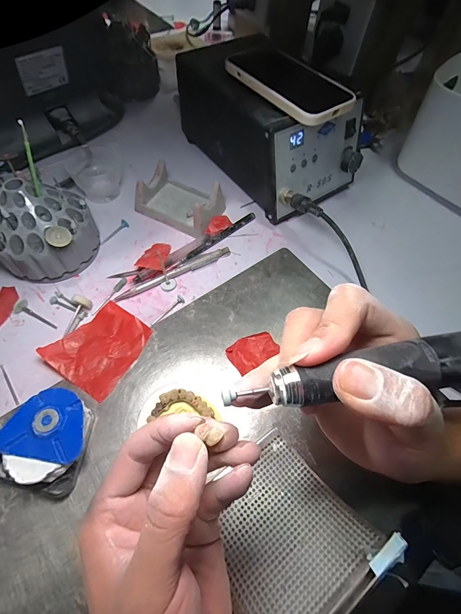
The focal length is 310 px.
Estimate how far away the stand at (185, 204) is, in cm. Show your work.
Edges: (139, 180), (218, 215)
Physical size ≈ 10.8 cm
Apparent size = √((218 − 139)² + (215 − 180)²) = 86 px
Depth = focal length × physical size ÷ apparent size = 310 × 10.8 ÷ 86 = 38.9 cm
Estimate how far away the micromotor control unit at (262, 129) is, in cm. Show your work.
Edges: (265, 37), (267, 218)
Physical size ≈ 23.7 cm
Apparent size = √((267 − 265)² + (218 − 37)²) = 181 px
Depth = focal length × physical size ÷ apparent size = 310 × 23.7 ÷ 181 = 40.6 cm
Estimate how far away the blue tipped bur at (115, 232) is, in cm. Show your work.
Edges: (125, 219), (101, 245)
Physical size ≈ 4.3 cm
Apparent size = √((125 − 101)² + (245 − 219)²) = 35 px
Depth = focal length × physical size ÷ apparent size = 310 × 4.3 ÷ 35 = 38.1 cm
